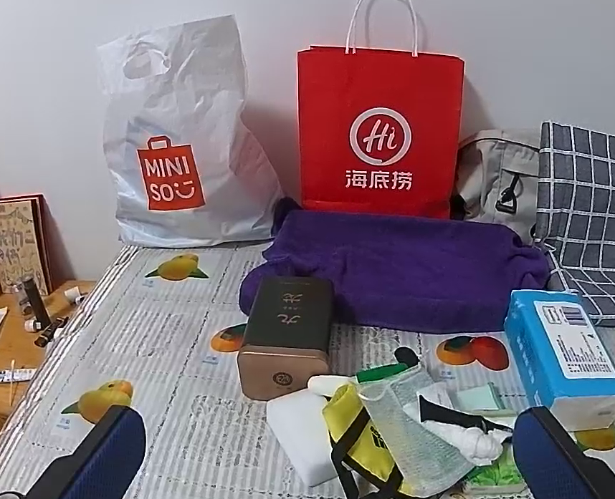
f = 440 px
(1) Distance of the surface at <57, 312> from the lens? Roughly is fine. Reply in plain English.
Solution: The surface at <57, 312> is at a depth of 0.79 m.
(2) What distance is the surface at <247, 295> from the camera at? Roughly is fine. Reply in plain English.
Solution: The distance between the lens and the surface at <247, 295> is 0.50 m.
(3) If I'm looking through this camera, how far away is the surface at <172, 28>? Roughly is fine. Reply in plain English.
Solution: The depth of the surface at <172, 28> is 0.46 m.
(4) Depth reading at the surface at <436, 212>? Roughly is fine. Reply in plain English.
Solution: Measured from the camera, the surface at <436, 212> is 0.65 m away.
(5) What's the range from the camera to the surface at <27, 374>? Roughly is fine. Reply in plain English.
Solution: Judging by eye, the surface at <27, 374> is 0.63 m from the camera.
